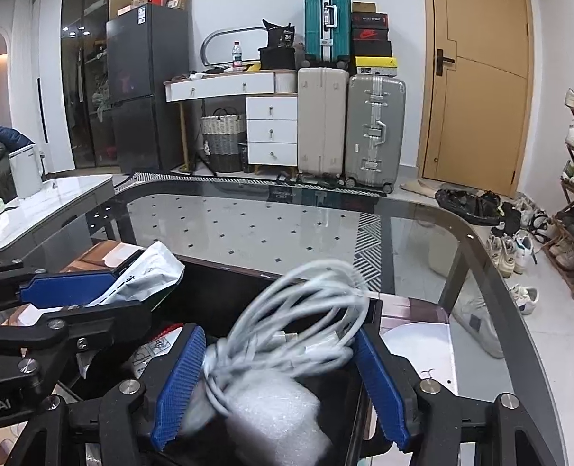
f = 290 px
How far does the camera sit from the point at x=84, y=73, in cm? 192.4 cm
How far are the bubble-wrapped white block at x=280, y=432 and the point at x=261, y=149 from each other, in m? 1.963 m
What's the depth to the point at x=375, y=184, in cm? 177.9 cm
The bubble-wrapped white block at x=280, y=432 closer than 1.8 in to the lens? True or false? False
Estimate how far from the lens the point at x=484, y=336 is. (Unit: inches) 9.5 in
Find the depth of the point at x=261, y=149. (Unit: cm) 192.5 cm
